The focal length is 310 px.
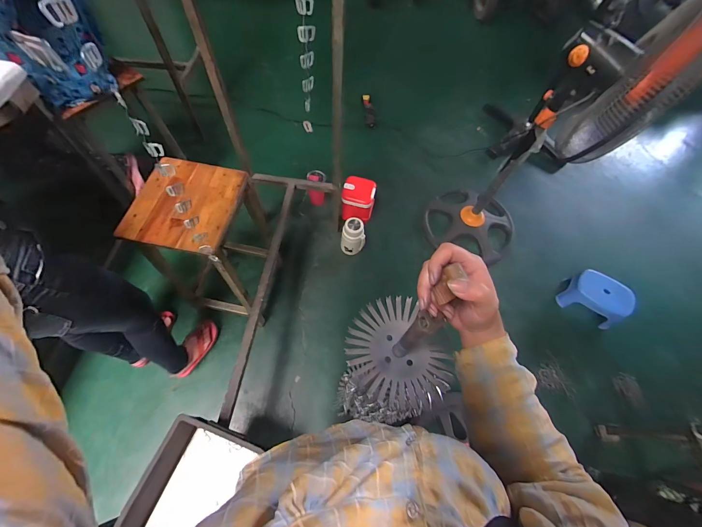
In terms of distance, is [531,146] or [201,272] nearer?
[531,146]

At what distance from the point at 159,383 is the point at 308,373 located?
22.65 inches

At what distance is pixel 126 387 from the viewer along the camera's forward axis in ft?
3.959

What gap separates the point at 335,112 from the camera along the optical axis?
1012 millimetres

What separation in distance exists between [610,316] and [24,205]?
2.331 metres

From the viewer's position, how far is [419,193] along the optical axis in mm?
1660

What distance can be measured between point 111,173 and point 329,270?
3.207 ft

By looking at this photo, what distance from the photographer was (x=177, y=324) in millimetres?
1383

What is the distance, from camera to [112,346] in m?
1.089

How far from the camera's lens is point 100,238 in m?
1.284

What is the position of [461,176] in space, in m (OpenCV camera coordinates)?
(0.643, -0.504, 1.822)

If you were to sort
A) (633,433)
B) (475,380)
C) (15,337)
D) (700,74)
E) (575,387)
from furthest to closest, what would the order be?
(575,387) > (633,433) > (700,74) > (475,380) > (15,337)

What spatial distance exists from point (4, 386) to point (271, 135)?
6.434 feet

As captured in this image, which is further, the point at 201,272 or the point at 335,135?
the point at 201,272

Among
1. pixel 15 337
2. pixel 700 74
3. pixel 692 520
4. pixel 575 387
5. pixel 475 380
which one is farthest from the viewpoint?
pixel 575 387

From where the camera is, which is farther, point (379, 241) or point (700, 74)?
point (379, 241)

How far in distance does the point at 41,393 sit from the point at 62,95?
1293 millimetres

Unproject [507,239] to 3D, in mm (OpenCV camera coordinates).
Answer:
(802, -124, 1607)

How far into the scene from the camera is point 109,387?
3.929 ft

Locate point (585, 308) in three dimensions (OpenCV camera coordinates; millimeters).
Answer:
(1036, 197, 1385)

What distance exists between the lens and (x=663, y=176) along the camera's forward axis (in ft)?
5.942

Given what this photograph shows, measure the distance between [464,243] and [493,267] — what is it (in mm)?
191

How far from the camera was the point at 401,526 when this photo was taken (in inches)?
8.62
